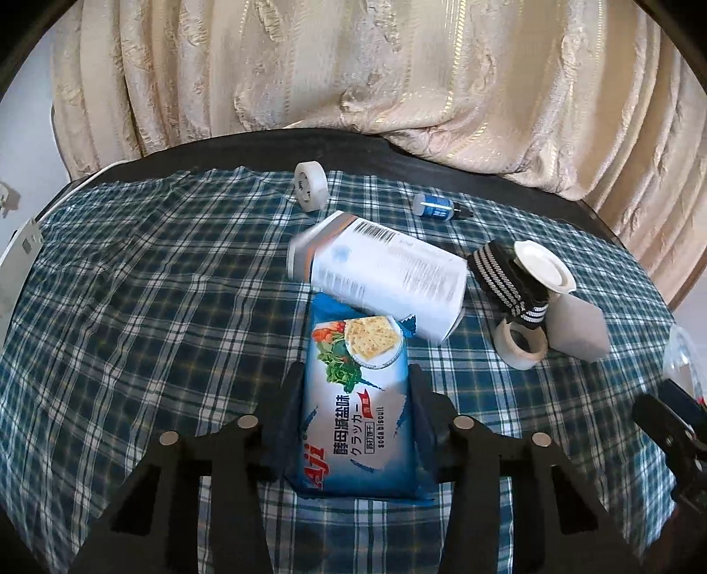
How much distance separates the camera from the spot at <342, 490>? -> Approx. 3.1 inches.
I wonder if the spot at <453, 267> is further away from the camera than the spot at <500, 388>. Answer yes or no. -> Yes.
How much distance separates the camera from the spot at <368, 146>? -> Approx. 13.6 inches.
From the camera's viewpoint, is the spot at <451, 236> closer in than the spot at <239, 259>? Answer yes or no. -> No.
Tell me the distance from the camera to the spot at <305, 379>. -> Approx. 4.2 inches.
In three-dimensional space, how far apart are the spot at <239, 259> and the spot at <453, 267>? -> Approx. 5.6 inches.
